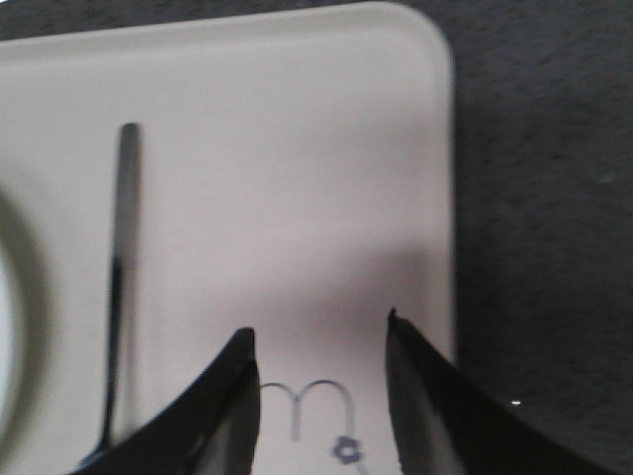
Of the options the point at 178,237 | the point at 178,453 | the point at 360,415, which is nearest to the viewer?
the point at 178,453

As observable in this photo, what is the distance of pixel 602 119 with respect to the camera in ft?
0.68

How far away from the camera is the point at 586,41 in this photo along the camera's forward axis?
0.21 meters

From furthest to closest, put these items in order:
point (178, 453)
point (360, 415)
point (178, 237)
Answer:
point (178, 237) > point (360, 415) > point (178, 453)

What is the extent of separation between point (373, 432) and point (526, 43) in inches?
7.04

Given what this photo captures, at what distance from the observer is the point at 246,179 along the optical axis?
22.0 cm

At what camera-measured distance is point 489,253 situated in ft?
0.67

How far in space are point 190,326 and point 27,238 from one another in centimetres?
8.9

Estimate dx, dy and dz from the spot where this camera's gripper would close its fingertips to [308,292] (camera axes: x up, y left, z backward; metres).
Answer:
(0.003, 0.005, -0.093)

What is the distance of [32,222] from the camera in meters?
0.23

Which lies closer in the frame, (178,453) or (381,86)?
(178,453)

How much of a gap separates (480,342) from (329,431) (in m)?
0.07

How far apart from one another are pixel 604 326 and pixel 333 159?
0.423 ft

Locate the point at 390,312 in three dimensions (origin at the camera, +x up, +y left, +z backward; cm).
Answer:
(-3.6, -3.2, -20.4)

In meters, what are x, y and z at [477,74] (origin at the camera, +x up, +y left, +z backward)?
(0.067, -0.072, -0.216)

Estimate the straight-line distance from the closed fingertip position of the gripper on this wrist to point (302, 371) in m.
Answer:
0.09

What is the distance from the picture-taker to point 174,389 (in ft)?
0.69

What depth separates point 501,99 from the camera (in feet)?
0.70

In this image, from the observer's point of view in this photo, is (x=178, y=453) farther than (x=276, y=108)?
No

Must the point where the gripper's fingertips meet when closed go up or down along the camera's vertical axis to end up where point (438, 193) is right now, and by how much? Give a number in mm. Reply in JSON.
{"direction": "up", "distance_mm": 45}

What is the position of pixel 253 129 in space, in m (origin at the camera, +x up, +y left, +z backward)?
(0.044, 0.027, -0.223)

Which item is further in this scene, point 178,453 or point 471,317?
point 471,317

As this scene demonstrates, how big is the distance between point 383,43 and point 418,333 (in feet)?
0.51

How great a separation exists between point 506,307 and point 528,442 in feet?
0.47

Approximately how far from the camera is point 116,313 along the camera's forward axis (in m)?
0.22

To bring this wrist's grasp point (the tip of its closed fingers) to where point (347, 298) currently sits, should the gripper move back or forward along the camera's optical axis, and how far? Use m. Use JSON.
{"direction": "forward", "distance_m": 0.091}

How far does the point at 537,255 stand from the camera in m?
0.20
